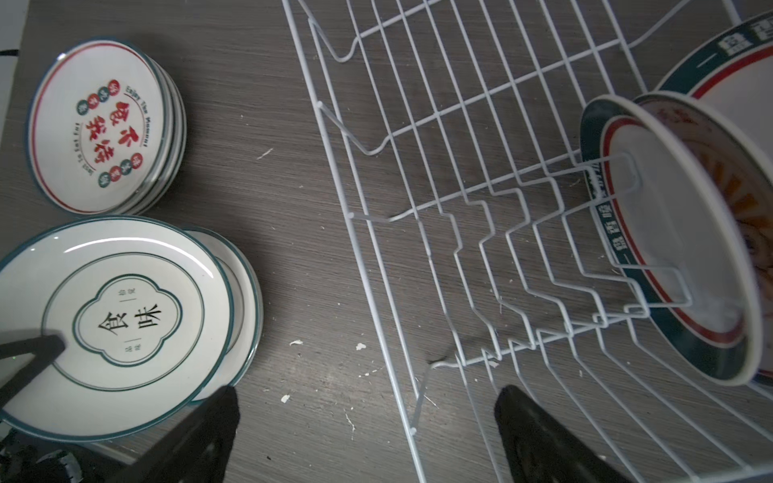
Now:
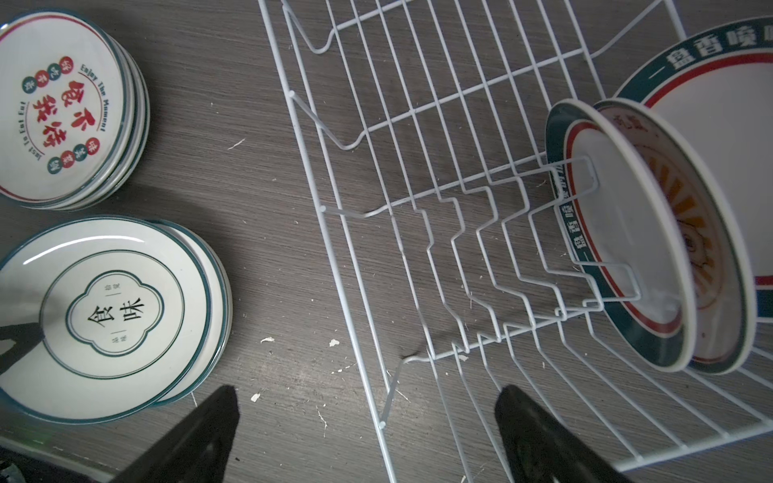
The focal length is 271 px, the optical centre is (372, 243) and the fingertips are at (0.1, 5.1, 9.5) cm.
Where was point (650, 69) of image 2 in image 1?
[699, 57]
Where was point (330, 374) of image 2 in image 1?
[357, 377]
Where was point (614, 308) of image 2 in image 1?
[662, 315]
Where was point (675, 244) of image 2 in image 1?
[733, 244]
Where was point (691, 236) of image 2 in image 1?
[752, 237]
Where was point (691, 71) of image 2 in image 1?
[747, 56]
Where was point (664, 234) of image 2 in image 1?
[719, 233]
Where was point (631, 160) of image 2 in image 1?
[682, 158]
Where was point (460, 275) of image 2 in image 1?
[489, 279]
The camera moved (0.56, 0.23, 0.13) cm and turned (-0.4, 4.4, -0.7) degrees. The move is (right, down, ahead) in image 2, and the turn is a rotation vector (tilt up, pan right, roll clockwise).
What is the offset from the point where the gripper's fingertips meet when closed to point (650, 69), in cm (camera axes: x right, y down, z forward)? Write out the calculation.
Match in image 1: (699, 57)
Lens distortion: small
With the camera's turn undone = (699, 57) rotated by (0.4, -4.4, 0.7) degrees = (655, 73)
Disparity in x = 655 - 650 = 5 px, too small to triangulate
Estimated depth ~ 18.2 cm
Right of the camera ~ 18.8 cm
Down from the camera ~ -11.0 cm
From the fingertips = (right, down, depth) - fingertips = (18.8, -11.0, 18.2) - (0.1, 5.1, 9.5) = (18.7, -16.1, 8.7) cm
Is that point where the fingertips would close? no
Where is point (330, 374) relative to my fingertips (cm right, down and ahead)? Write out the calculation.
Match in image 1: (357, 377)
Lens distortion: small
With the camera's turn undone = (357, 377) rotated by (0.4, -4.4, 0.7) degrees = (334, 375)
Disparity in x = 334 - 330 = 4 px, too small to triangulate
Estimated depth ~ 29.8 cm
Right of the camera ~ -4.5 cm
Down from the camera ~ 13.4 cm
From the fingertips = (right, down, depth) - fingertips = (-4.5, 13.4, 29.8) - (0.1, 5.1, 9.5) = (-4.6, 8.3, 20.3) cm
Is that point where the fingertips would close? no
